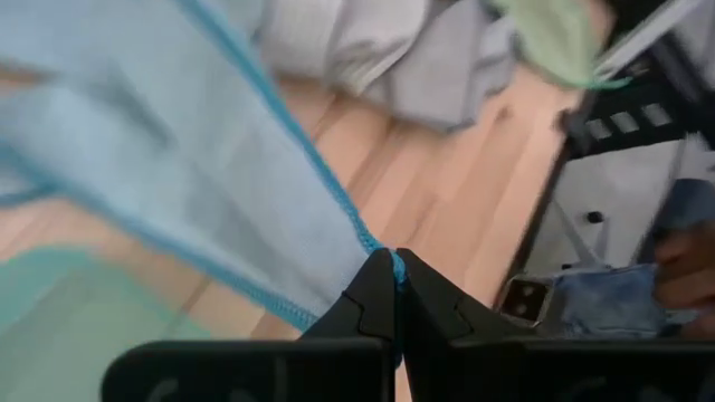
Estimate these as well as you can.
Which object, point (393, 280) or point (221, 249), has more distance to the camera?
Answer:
Looks like point (221, 249).
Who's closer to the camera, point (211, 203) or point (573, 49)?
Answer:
Point (211, 203), I think.
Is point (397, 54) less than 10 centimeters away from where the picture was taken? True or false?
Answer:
False.
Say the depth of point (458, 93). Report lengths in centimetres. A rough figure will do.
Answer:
30 centimeters, roughly.
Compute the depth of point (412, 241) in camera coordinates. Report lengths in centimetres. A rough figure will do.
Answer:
Roughly 31 centimeters.
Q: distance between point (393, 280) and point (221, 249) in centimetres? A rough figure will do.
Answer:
It's about 18 centimeters.
